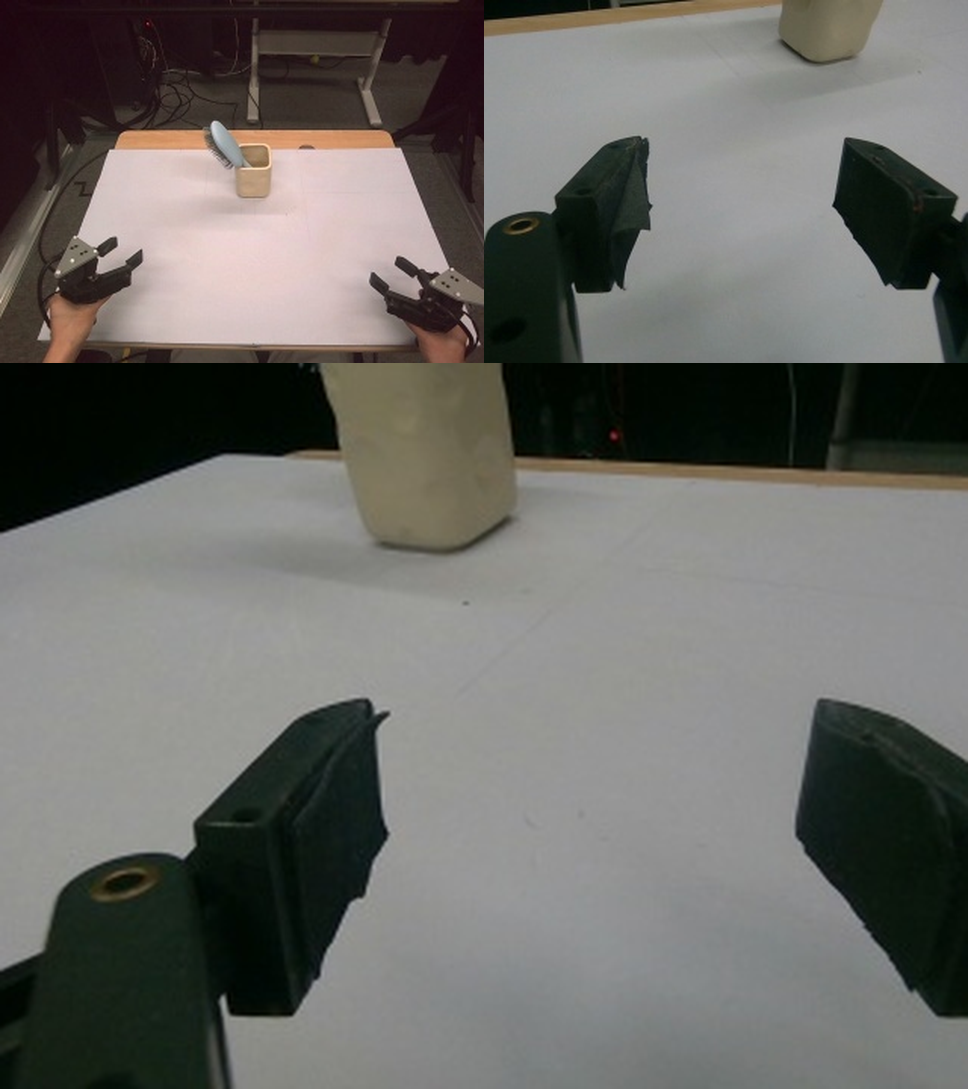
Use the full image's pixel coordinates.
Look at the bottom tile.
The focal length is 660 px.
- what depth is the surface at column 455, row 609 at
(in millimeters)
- 323 mm
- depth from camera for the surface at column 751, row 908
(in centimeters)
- 16.2 cm
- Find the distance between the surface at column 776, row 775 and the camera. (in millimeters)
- 198 mm
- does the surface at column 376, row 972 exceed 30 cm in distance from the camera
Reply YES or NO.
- NO
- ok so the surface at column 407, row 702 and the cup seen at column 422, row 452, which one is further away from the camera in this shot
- the cup seen at column 422, row 452
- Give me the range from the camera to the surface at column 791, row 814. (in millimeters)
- 184 mm
